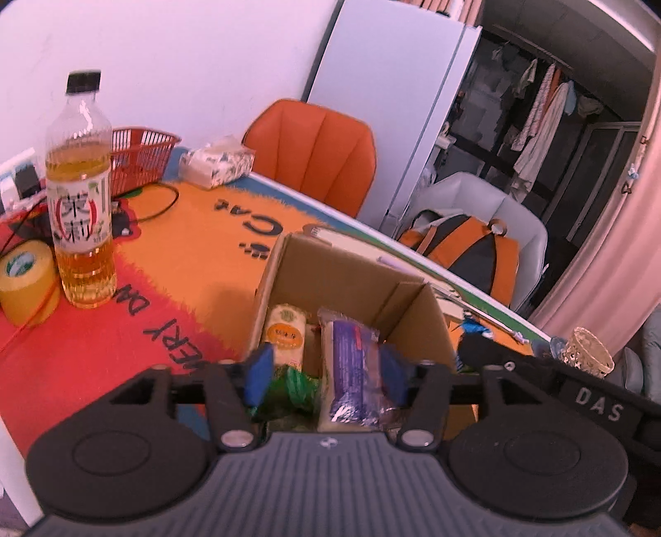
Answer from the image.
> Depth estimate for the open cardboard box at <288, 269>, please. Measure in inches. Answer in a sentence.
The open cardboard box at <288, 269> lies at roughly 11.4 in from the camera.
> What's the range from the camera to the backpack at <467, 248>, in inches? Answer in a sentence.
The range from the camera to the backpack at <467, 248> is 31.3 in.
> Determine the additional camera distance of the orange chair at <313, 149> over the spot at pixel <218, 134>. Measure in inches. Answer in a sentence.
The depth offset of the orange chair at <313, 149> relative to the spot at pixel <218, 134> is 8.5 in.
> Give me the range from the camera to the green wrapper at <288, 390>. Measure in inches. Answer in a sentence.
From where the picture was taken, the green wrapper at <288, 390> is about 8.0 in away.
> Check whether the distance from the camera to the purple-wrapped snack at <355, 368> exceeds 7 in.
Yep
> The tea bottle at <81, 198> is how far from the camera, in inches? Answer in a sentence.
In this image, the depth of the tea bottle at <81, 198> is roughly 7.2 in.
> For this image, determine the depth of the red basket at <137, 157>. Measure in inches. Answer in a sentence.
Along the camera's viewing axis, the red basket at <137, 157> is 15.8 in out.
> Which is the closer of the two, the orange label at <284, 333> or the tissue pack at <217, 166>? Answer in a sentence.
For the orange label at <284, 333> versus the tissue pack at <217, 166>, closer to the camera is the orange label.
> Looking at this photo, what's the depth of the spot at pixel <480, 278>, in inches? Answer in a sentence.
The distance between the camera and the spot at pixel <480, 278> comes out to 29.9 in.
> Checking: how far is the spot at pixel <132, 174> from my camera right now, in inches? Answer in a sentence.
The estimated depth of the spot at pixel <132, 174> from the camera is 16.1 in.
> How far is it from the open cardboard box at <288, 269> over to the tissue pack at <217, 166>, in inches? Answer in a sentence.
The open cardboard box at <288, 269> and the tissue pack at <217, 166> are 13.7 in apart.
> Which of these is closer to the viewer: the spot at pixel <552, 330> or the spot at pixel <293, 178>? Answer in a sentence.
Of the spot at pixel <552, 330> and the spot at pixel <293, 178>, the shallower in depth is the spot at pixel <293, 178>.
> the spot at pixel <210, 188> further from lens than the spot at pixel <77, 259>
Yep
